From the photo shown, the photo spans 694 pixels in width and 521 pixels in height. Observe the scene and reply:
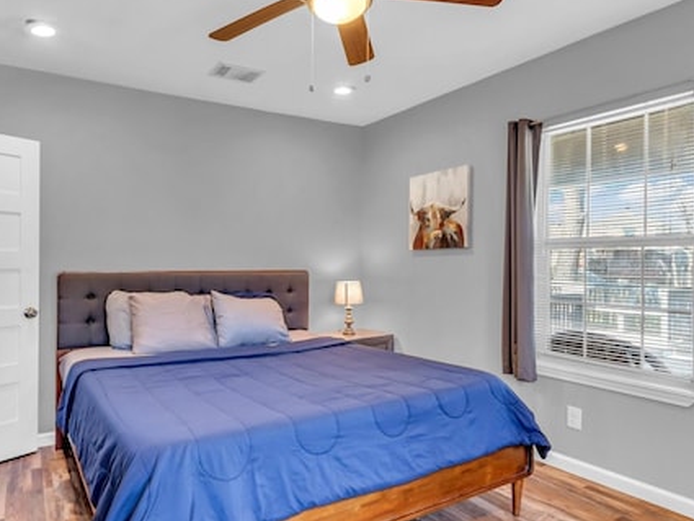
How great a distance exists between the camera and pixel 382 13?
9.19 ft

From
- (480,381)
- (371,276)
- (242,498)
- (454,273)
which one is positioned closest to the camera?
(242,498)

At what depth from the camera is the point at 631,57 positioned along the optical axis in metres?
3.11

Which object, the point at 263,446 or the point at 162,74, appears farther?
the point at 162,74

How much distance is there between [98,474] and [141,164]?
260 centimetres

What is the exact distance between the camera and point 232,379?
99.0 inches

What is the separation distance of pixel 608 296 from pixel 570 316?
267mm

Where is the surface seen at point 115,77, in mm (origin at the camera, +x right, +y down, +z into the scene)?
(-1682, -1324, 3501)

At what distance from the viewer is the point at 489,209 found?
3.86 meters

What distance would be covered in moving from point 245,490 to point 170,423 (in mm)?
367

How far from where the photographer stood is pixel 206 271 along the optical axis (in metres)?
4.02

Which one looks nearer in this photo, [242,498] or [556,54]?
[242,498]

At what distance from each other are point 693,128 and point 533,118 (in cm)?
91

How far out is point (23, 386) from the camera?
3.03 metres

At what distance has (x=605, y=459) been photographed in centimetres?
318

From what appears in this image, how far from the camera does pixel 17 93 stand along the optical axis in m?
3.23

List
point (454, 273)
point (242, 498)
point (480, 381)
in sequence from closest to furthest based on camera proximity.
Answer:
point (242, 498), point (480, 381), point (454, 273)

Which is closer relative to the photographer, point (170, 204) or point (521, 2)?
point (521, 2)

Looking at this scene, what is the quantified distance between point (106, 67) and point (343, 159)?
232cm

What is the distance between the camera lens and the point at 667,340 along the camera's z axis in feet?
9.79

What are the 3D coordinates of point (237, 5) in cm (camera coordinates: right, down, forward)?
(-58, -134, 263)

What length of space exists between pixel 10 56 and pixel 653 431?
14.6ft

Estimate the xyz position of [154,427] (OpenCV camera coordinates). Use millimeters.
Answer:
(-699, 603, 1742)
